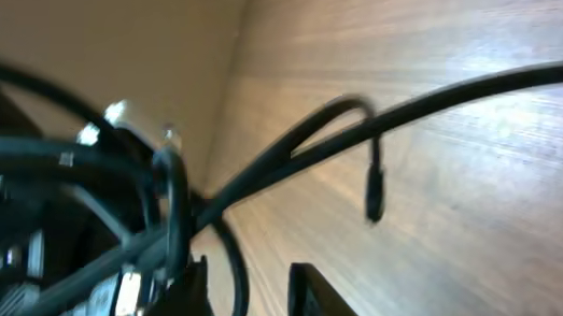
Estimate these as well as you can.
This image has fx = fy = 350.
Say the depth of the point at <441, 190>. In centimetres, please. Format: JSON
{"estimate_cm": 31.8}
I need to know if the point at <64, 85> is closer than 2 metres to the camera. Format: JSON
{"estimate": true}
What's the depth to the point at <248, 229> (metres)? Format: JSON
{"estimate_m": 0.663}
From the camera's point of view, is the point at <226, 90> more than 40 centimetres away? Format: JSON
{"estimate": true}
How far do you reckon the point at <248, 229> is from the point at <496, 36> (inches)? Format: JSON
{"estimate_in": 19.6}
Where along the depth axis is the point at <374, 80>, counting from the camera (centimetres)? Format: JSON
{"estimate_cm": 41.1}
